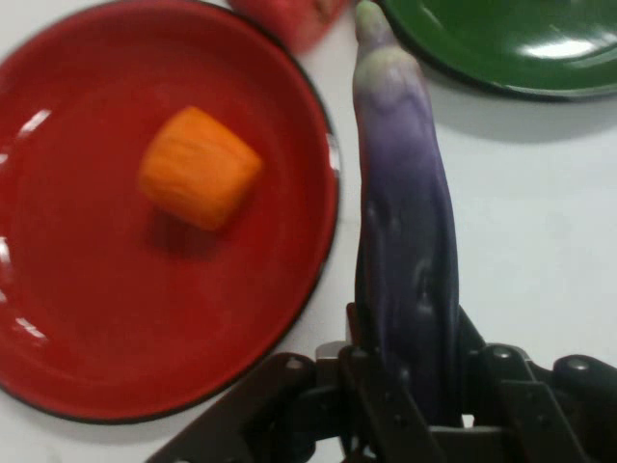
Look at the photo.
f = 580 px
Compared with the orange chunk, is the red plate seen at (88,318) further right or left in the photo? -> left
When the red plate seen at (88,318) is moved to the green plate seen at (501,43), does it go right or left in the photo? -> right
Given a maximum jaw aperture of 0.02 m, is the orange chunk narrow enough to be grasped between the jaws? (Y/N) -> N.
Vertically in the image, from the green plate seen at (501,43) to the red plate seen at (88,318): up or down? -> down
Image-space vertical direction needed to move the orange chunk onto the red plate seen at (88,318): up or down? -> down
